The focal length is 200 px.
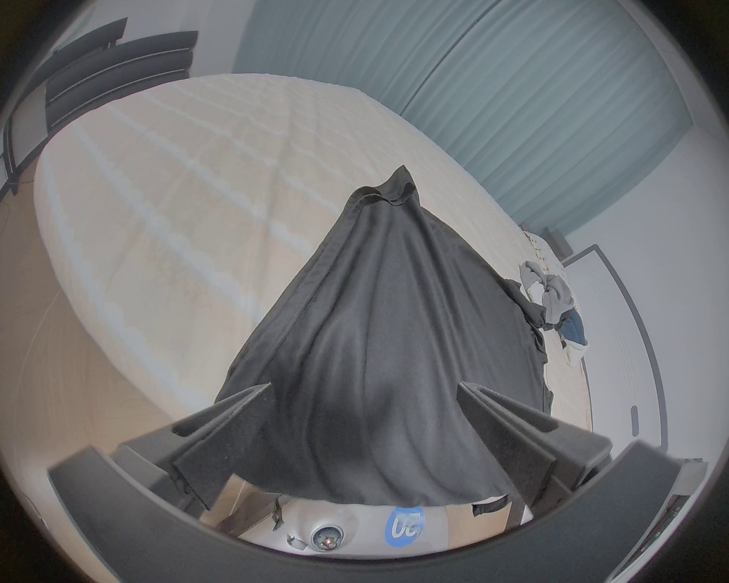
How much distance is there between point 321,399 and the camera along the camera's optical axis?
0.121 meters

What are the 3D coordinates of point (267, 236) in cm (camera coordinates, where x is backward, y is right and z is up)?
(-16.5, -8.6, 5.0)

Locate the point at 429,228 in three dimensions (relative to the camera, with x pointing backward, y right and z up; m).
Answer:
(-0.275, 0.098, 0.094)

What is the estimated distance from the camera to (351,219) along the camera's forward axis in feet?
0.727

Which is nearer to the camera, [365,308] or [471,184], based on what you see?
[365,308]

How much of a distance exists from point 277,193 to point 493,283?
15.98 inches

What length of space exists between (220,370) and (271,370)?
1.36 inches

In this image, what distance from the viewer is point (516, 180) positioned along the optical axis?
1134mm

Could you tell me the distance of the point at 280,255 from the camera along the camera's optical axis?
0.163 m

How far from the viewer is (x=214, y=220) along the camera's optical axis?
0.143m

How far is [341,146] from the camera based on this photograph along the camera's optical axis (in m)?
0.315

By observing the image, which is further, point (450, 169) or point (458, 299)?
point (450, 169)

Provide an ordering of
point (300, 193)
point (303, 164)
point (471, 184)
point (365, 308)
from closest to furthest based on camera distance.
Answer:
point (365, 308) < point (300, 193) < point (303, 164) < point (471, 184)

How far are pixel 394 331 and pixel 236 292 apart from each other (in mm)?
139

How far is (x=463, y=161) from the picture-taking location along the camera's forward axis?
119.3 cm

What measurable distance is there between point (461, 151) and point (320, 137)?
4.504ft

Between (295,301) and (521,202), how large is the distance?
1876 millimetres

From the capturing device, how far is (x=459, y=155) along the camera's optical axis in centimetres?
117.5

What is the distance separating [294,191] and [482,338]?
0.314 m

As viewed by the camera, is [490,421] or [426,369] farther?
[426,369]

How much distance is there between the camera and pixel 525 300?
1.232 feet

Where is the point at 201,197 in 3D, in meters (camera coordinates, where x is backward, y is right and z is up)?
(-0.143, -0.154, 0.090)

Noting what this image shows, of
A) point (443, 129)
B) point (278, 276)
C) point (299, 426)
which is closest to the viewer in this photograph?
point (299, 426)
